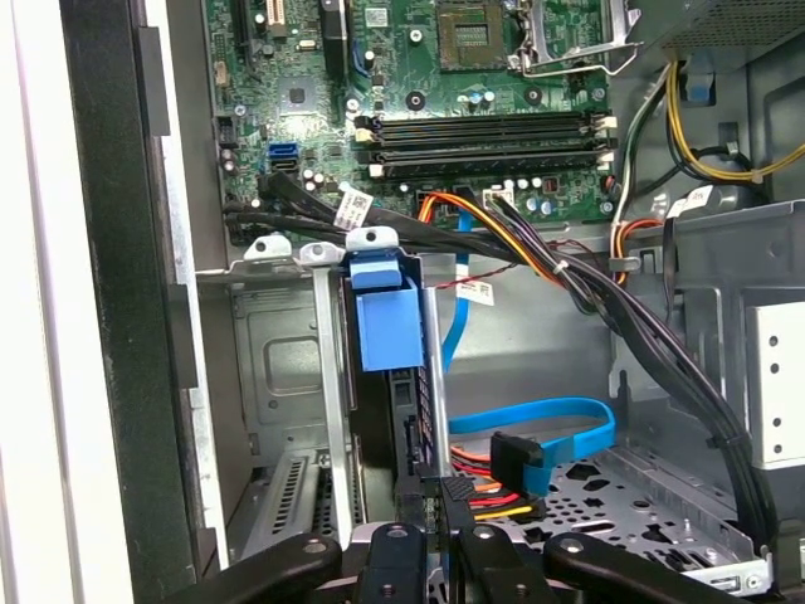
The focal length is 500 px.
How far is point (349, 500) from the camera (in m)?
0.174
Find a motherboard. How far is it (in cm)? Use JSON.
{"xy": [395, 101], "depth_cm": 30.6}
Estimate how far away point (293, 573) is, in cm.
9.7
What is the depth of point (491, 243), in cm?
26.7
